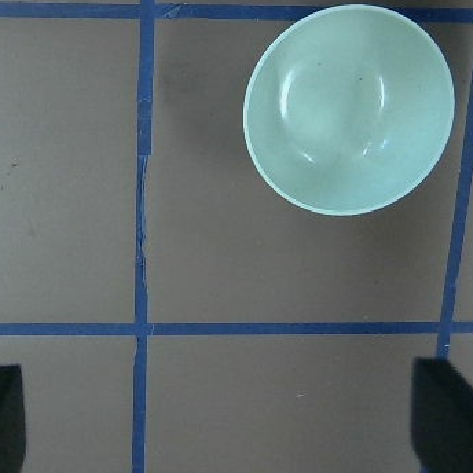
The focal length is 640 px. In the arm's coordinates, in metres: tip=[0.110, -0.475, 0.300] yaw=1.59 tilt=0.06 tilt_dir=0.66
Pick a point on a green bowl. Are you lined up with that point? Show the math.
Green bowl: pixel (348, 107)
Going straight down, the gripper lands at: (168, 158)
Gap right in the image ≈ 0.128 m
Gap up in the image ≈ 0.034 m
Image right, in the arm's axes = (cos(yaw), sin(yaw)) = (cos(1.59), sin(1.59)) = (-0.019, 1.000)
Image up, in the arm's axes = (-sin(yaw), cos(yaw)) = (-1.000, -0.019)
Move = gap right * image right + gap up * image up = 0.128 * (-0.019, 1.000) + 0.034 * (-1.000, -0.019) = (-0.036, 0.127) m
Target = tip + move = (0.110, -0.475) + (-0.036, 0.127) = (0.074, -0.348) m
Length of the move = sqrt((-0.036)^2 + 0.127^2) = 0.132 m
Lined up (within 0.02 m)? 0.132 >= 0.02, so no
